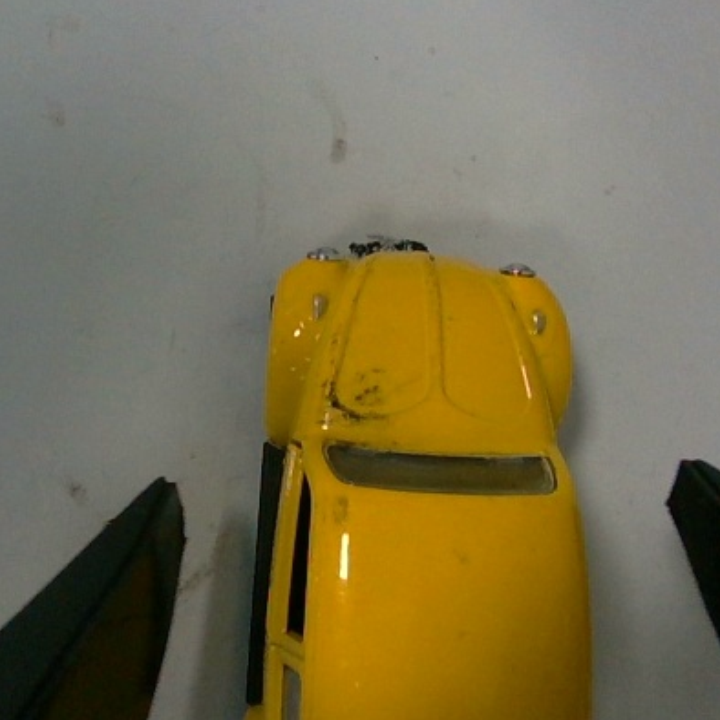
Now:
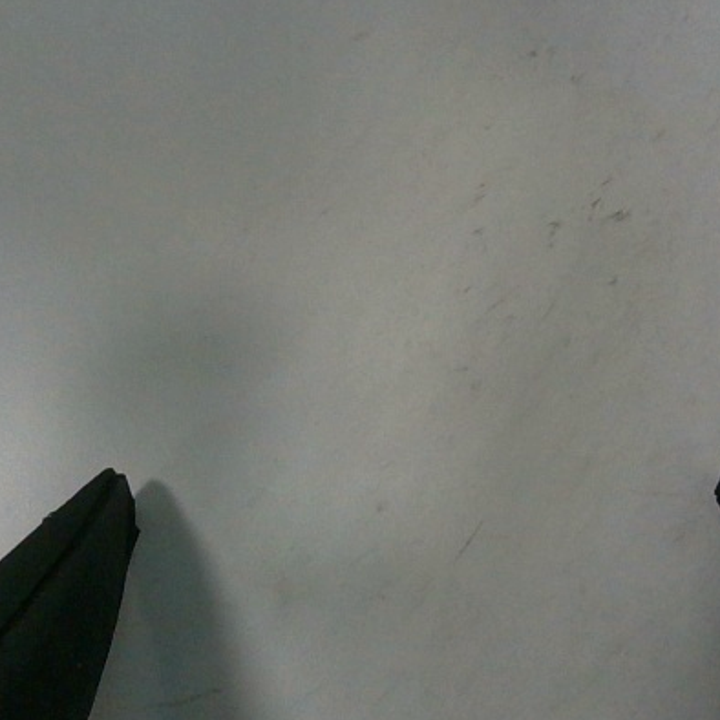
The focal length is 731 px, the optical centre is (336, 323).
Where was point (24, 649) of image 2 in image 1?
on the gripper
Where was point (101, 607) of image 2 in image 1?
on the gripper
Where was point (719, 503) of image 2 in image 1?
on the gripper
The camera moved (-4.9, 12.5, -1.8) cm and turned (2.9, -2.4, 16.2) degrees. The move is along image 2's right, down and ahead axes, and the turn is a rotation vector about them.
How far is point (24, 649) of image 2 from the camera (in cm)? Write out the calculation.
Same point in image 1: it moves with the camera, so can't triangulate
Depth by eye ≈ 7.2 cm
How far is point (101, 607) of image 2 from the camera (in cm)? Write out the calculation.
Same point in image 1: it moves with the camera, so can't triangulate
Depth by eye ≈ 8.6 cm
